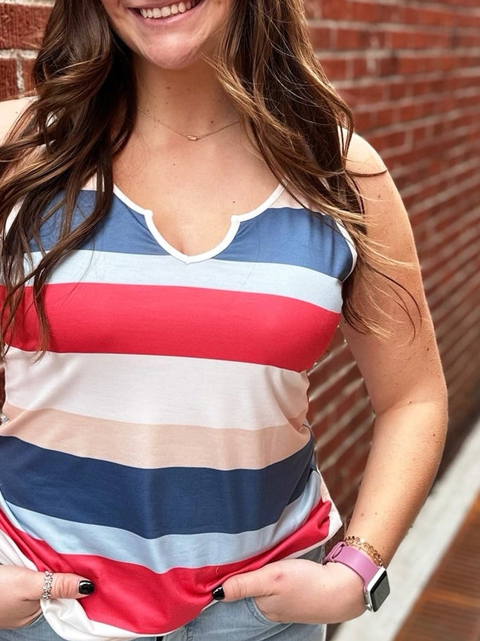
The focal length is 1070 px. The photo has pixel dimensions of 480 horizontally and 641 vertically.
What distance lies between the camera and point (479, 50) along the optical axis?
4.70 metres

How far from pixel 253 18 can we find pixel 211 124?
0.49ft

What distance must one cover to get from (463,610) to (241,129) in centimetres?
243

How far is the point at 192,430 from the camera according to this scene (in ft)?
4.23

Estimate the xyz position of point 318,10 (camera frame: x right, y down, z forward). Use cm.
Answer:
(21, -83, 284)

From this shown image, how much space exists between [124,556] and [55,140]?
51 centimetres

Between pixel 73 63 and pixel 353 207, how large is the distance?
0.40 m

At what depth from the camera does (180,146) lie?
4.54 ft

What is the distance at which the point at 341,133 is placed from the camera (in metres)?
1.43

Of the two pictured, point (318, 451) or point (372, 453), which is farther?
point (318, 451)

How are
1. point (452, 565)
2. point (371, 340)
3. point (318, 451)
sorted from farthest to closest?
point (452, 565) → point (318, 451) → point (371, 340)

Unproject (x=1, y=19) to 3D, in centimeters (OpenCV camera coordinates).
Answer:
(-39, -49, 170)

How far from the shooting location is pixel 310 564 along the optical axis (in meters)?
1.39

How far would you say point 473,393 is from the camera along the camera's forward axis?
4855 millimetres

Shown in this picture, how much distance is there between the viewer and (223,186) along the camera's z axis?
1.35 m

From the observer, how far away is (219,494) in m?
1.32

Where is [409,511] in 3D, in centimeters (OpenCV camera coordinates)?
(23, 26, 151)

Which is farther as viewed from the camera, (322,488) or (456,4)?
(456,4)

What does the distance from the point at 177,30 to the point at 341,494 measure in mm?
2258

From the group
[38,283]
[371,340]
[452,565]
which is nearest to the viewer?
[38,283]

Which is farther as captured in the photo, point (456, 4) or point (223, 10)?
point (456, 4)

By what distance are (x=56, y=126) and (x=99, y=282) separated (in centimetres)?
21

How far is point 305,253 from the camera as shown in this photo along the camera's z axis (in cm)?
132
